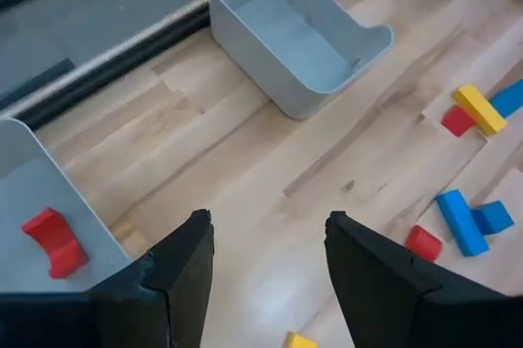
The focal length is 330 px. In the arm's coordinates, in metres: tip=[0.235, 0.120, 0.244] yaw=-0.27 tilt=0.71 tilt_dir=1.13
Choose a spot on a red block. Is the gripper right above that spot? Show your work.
Red block: pixel (51, 242)
Where the gripper would land: (217, 269)
Gap right in the image ≈ -0.161 m
Gap up in the image ≈ 0.023 m
Image right, in the arm's axes = (cos(yaw), sin(yaw)) = (cos(-0.27), sin(-0.27)) = (0.964, -0.267)
Image up, in the arm's axes = (-sin(yaw), cos(yaw)) = (0.267, 0.964)
Move = gap right × image right + gap up × image up = -0.161 × (0.964, -0.267) + 0.023 × (0.267, 0.964) = (-0.149, 0.065) m
New position = tip + move = (0.235, 0.120) + (-0.149, 0.065) = (0.086, 0.185) m
Distance to move = √((-0.149)² + 0.065²) = 0.163 m
Lined up (within 0.02 m)? 0.163 ≥ 0.02, so no
